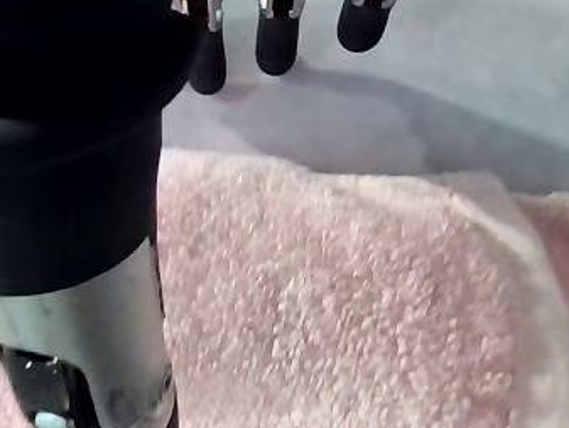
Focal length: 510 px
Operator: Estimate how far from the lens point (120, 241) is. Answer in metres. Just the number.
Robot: 0.060
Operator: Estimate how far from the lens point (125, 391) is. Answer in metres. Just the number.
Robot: 0.069
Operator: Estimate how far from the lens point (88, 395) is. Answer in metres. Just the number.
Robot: 0.066
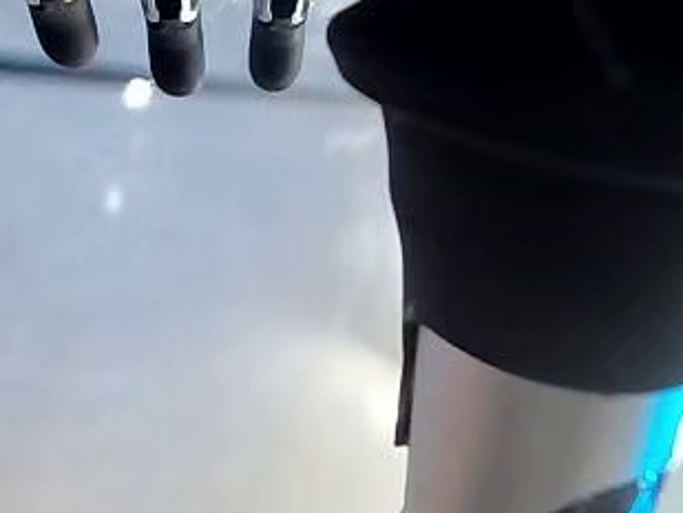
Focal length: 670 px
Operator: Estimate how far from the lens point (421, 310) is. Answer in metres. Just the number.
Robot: 0.066
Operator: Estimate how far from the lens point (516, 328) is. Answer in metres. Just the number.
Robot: 0.057
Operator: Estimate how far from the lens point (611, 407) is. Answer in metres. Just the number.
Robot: 0.059
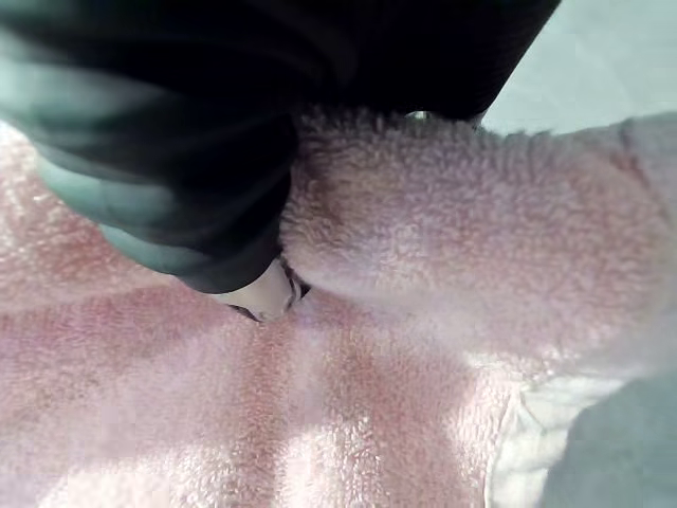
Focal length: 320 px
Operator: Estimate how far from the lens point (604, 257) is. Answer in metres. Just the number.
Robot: 0.091
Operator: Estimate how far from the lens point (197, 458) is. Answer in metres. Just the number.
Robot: 0.106
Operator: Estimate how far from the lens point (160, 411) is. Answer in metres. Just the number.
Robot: 0.110
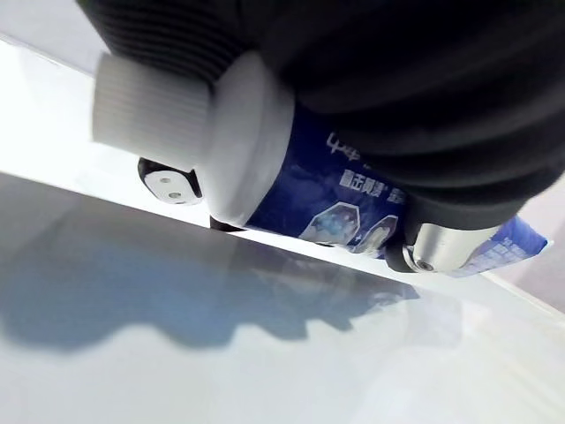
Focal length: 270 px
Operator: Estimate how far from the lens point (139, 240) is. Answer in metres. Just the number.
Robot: 0.123
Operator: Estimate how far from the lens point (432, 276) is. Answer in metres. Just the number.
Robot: 0.196
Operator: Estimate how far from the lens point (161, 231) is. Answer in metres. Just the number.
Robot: 0.131
